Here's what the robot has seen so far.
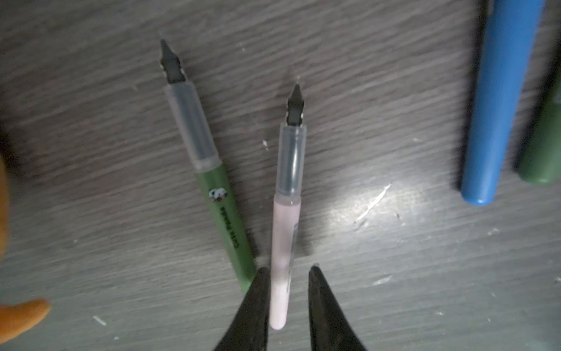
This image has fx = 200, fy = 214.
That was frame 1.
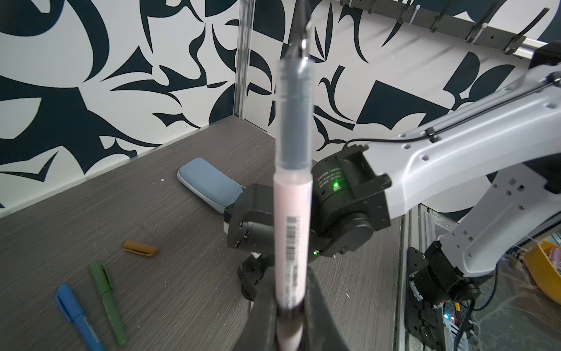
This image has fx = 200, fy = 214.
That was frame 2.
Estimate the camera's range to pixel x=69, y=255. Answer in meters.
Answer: About 0.338 m.
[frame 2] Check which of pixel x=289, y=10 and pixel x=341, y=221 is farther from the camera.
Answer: Pixel x=289, y=10.
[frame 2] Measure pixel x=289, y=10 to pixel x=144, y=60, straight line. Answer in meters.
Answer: About 0.435 m.
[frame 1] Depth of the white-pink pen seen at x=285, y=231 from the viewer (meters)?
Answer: About 0.086 m.
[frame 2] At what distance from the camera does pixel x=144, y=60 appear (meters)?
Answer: About 0.482 m.
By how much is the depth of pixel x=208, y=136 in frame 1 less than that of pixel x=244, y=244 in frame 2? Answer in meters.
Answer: 0.114 m.
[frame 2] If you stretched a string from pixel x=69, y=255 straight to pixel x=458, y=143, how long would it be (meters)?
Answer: About 0.574 m.
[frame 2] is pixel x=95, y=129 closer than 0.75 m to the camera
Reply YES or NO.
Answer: YES.
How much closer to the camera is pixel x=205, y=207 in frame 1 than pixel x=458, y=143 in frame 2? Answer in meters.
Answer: 0.071 m.
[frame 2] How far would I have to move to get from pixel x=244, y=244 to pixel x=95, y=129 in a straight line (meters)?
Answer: About 0.507 m.
